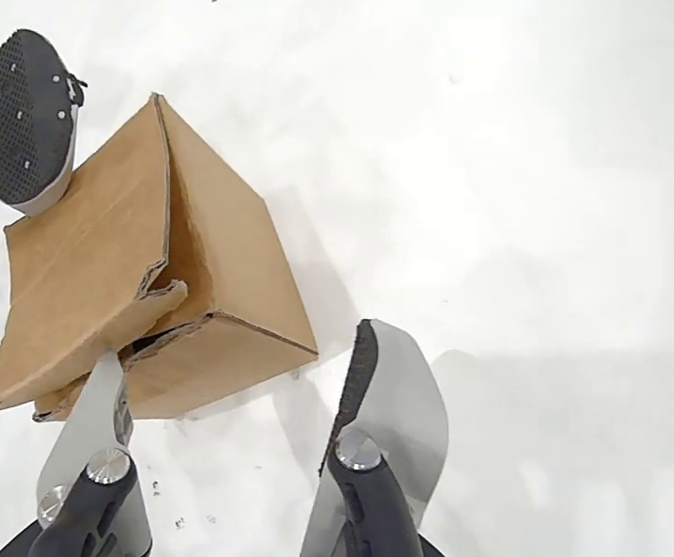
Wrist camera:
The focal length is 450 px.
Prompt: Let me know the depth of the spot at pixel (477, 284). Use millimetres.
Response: 174 mm from the camera.

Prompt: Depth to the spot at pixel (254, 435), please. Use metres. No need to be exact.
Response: 0.18 m or so.

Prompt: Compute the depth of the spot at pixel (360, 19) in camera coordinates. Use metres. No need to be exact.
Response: About 0.21 m from the camera.

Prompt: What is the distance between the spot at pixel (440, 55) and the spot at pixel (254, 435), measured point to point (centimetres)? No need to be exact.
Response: Looks like 17 cm.

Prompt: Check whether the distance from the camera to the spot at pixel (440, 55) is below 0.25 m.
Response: yep

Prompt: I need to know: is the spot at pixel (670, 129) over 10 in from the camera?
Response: nope

